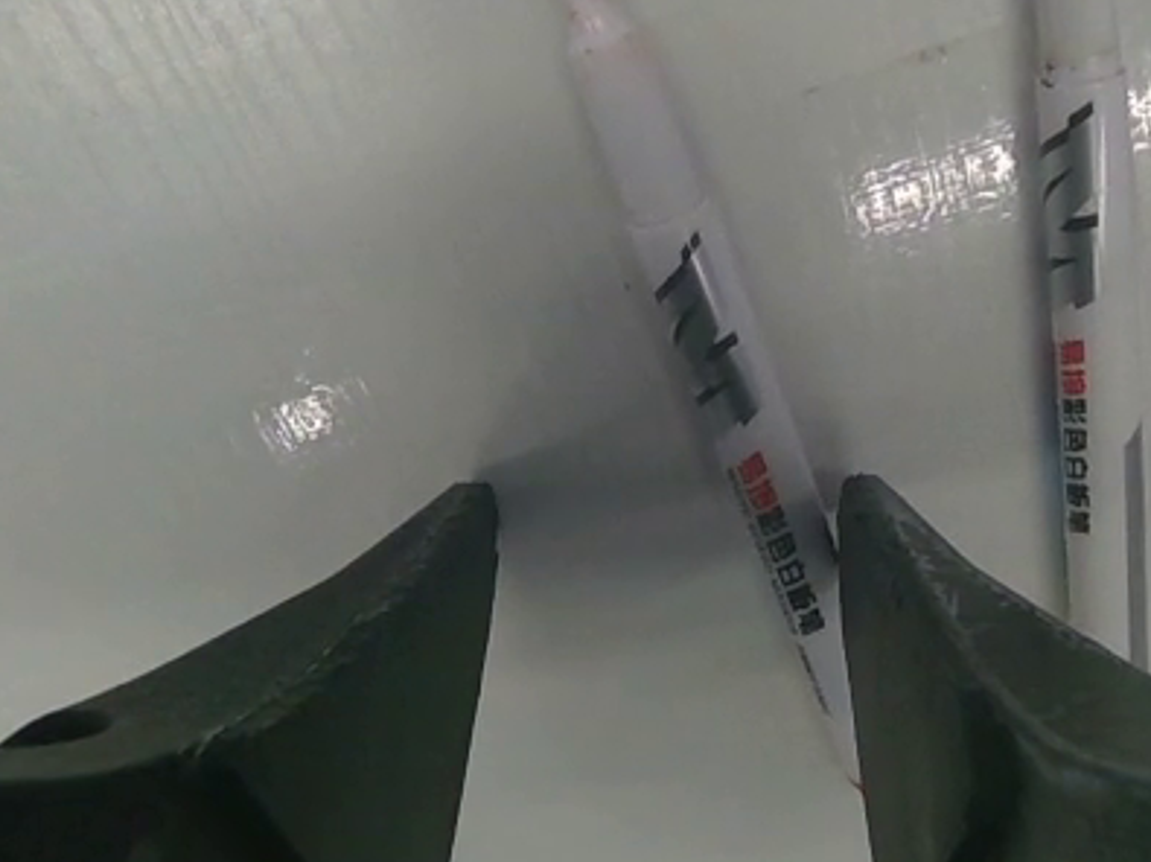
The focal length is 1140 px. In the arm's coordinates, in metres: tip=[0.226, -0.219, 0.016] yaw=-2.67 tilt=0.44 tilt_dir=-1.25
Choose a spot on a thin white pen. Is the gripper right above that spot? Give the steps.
Thin white pen: at (677, 234)
Spot straight below the gripper: (665, 491)
Offset right in the image: about 0.002 m
Offset up in the image: about 0.036 m
Image right, in the arm's axes = (cos(yaw), sin(yaw)) = (cos(-2.67), sin(-2.67)) = (-0.891, -0.454)
Image up, in the arm's axes = (-sin(yaw), cos(yaw)) = (0.454, -0.891)
Move = offset right * image right + offset up * image up = 0.002 * (-0.891, -0.454) + 0.036 * (0.454, -0.891) = (0.015, -0.033) m
Target = tip + move = (0.226, -0.219) + (0.015, -0.033) = (0.241, -0.252) m
Length of the move = sqrt(0.015^2 + (-0.033)^2) = 0.036 m
Lined up (within 0.02 m)? 0.036 >= 0.02, so no
